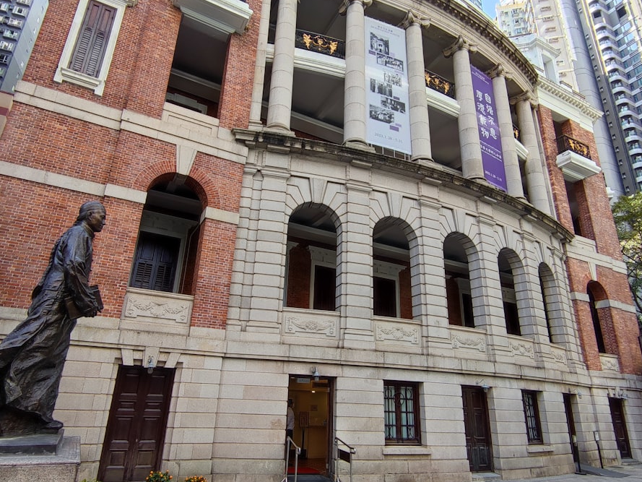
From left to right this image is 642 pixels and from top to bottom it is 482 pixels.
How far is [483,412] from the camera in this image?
564 inches

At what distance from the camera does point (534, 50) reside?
2706cm

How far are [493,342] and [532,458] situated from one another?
13.0 feet

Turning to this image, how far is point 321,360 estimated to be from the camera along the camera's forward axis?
1201 cm

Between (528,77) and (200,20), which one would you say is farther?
(528,77)

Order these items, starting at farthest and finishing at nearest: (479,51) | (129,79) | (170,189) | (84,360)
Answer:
(479,51) → (170,189) → (129,79) → (84,360)

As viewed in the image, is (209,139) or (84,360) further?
(209,139)

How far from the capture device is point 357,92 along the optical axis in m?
15.8

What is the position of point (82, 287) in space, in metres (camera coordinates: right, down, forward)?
(-2.83, 0.56, 4.96)

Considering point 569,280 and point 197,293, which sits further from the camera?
point 569,280

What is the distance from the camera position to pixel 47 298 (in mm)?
4842

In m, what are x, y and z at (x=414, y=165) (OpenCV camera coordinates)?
(3.36, -2.72, 15.12)

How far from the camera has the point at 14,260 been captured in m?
9.84

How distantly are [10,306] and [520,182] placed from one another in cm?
1893

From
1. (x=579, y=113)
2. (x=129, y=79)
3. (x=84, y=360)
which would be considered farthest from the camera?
(x=579, y=113)

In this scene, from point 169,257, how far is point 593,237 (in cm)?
2169

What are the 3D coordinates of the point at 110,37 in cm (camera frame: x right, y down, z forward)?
(-640, -618, 1267)

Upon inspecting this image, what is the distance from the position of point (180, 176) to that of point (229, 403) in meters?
6.65

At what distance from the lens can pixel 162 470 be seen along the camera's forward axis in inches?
391

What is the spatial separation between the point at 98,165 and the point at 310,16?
12.7m

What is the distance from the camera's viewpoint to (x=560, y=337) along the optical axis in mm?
18496

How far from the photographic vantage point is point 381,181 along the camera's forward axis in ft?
49.0

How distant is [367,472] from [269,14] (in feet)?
53.0
